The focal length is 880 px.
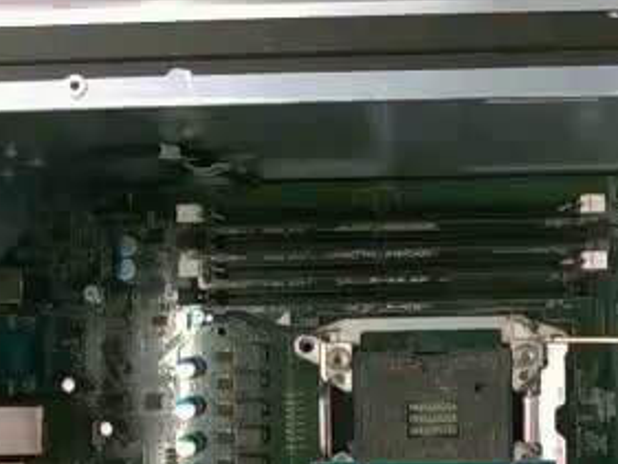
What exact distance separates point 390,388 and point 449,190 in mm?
78

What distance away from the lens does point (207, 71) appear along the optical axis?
0.192 meters

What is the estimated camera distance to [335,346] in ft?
1.068

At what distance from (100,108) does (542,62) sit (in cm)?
9.7

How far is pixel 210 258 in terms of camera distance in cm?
33.2

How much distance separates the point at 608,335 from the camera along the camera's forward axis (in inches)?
12.58

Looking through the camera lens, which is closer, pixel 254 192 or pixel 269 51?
pixel 269 51

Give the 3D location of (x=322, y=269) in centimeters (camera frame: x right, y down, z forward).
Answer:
(0.6, 1.4, 33.2)

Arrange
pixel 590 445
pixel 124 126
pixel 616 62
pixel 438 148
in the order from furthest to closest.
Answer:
pixel 590 445, pixel 438 148, pixel 124 126, pixel 616 62

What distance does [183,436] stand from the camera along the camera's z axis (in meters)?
0.325

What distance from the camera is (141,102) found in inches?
7.61

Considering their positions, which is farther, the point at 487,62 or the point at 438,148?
the point at 438,148

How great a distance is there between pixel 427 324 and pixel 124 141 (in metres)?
0.128

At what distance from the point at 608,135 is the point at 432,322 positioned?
98 millimetres

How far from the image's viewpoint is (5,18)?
1.225ft

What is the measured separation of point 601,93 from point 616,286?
157 mm

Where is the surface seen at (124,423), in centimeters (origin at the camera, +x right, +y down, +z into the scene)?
(-6.9, 7.2, 33.4)

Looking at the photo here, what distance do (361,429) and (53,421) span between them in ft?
0.369

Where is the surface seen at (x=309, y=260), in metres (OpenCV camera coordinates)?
(0.001, 0.011, 0.333)

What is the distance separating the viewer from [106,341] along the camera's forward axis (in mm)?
339

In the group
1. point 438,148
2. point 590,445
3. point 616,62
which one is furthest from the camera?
point 590,445

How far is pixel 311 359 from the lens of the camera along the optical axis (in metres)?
0.329

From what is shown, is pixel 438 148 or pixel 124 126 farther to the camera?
pixel 438 148
